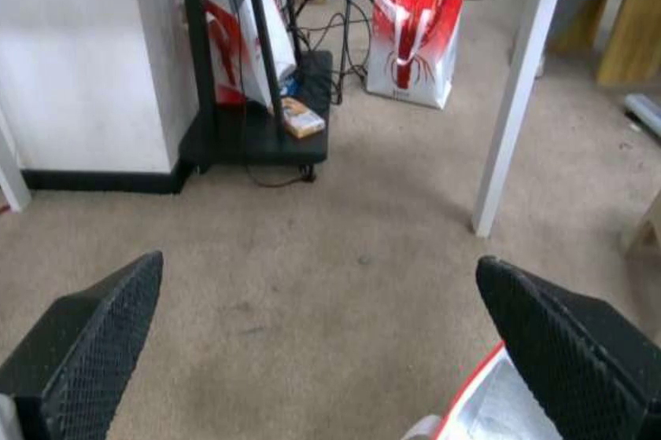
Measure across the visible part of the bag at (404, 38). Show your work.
Actual size ≈ 27.4 cm
Edges: (373, 34), (456, 45)
Apparent size = √((456 - 373)² + (45 - 34)²) = 84 px
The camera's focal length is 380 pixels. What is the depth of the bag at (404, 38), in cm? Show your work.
Depth = focal length · actual size / apparent size = 380 · 27.4 / 84 = 124.0 cm
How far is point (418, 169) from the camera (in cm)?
109.1
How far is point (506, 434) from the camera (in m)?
0.374
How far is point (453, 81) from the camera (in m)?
1.492
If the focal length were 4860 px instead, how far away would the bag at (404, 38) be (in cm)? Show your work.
Depth = focal length · actual size / apparent size = 4860 · 27.4 / 84 = 1585.3 cm
